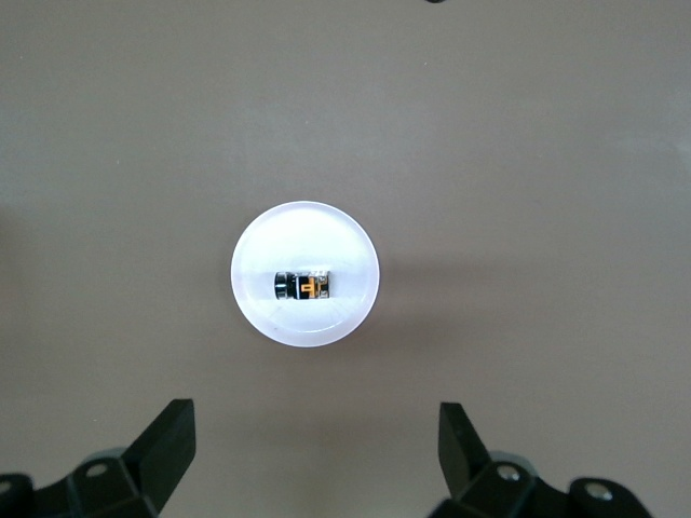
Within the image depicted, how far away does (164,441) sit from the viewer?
0.413ft

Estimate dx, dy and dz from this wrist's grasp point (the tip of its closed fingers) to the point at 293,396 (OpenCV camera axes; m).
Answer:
(-0.063, 0.121, 0.392)

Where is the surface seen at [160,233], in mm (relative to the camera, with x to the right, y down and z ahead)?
(-239, -34, 530)

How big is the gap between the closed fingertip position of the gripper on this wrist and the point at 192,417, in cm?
4.8

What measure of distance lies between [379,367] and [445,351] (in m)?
0.09

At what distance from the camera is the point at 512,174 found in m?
0.52

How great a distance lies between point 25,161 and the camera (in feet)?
1.69

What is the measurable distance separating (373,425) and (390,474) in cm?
7.3

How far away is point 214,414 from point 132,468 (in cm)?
48.6

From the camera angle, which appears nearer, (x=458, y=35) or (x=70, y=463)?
(x=458, y=35)

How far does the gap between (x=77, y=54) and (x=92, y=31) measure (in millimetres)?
33

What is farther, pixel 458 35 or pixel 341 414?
pixel 341 414

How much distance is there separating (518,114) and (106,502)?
21.60 inches

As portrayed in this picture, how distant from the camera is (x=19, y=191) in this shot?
1.707 ft

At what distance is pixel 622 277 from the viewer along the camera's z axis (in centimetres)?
53.8

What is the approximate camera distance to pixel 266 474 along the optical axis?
1.859 ft

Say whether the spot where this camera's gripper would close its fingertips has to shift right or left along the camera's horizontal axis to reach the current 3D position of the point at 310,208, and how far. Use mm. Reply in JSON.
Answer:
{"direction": "left", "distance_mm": 37}

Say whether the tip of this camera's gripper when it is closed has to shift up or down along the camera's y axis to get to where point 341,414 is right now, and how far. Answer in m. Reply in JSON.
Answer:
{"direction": "down", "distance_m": 0.147}

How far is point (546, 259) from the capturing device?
536 mm

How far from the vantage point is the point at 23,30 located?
0.49 m

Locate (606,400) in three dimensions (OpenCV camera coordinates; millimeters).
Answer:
(344, 187, 552)

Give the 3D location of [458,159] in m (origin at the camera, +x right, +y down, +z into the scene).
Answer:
(0.137, -0.127, 0.520)

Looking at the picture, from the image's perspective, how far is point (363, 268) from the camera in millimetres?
536

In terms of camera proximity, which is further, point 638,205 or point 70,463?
point 70,463

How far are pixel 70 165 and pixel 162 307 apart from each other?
209 mm
